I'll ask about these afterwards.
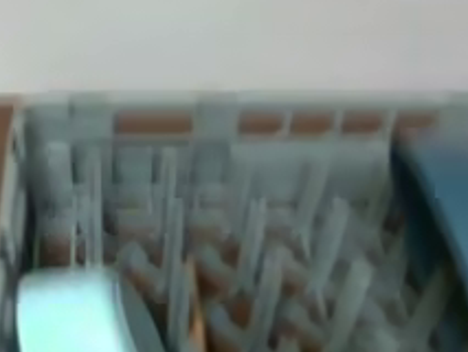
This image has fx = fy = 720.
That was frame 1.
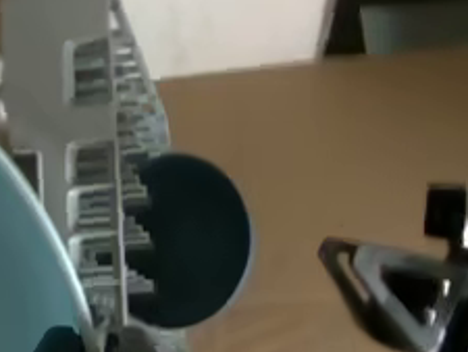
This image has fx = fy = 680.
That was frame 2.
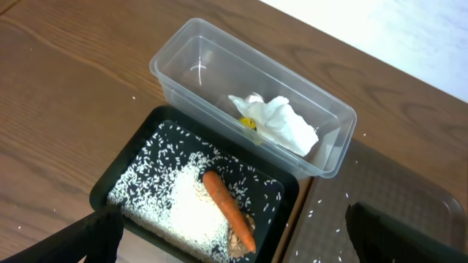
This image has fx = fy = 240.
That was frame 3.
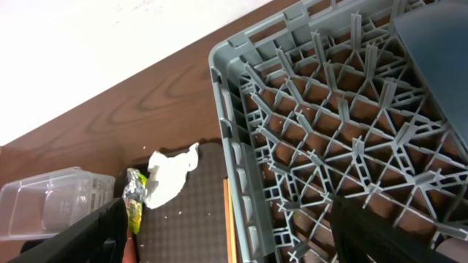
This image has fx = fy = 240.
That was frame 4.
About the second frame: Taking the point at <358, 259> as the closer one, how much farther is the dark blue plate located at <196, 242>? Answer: ~325 mm
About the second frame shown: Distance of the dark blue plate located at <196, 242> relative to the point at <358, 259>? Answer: ~349 mm
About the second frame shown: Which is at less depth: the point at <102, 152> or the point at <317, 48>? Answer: the point at <102, 152>
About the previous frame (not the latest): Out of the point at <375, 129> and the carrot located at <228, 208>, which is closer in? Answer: the carrot located at <228, 208>
